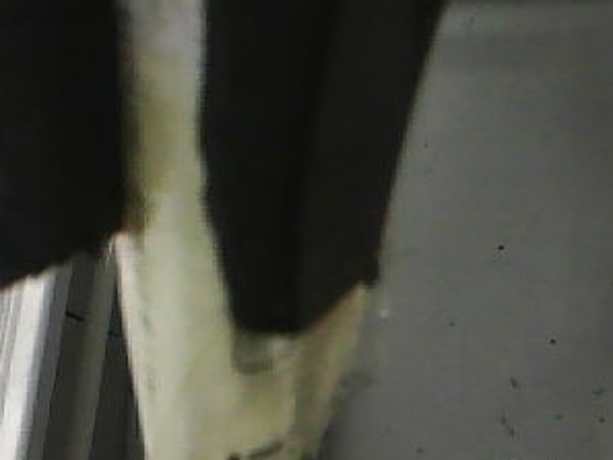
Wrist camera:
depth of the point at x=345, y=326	7.9 cm.
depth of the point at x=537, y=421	100.9 cm.
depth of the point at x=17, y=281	6.2 cm.
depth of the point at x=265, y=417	7.6 cm.
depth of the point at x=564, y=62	112.1 cm.
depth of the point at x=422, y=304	108.1 cm.
